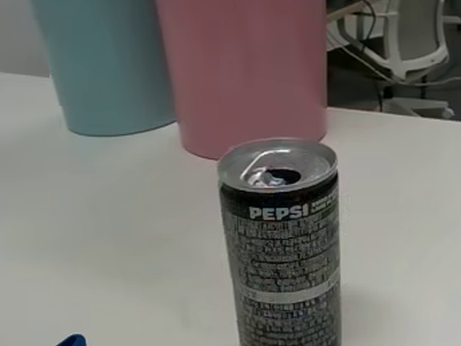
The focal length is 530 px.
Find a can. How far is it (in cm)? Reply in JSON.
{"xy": [279, 213], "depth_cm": 20.8}
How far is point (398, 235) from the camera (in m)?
0.356
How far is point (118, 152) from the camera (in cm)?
53.1
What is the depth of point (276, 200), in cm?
20.6
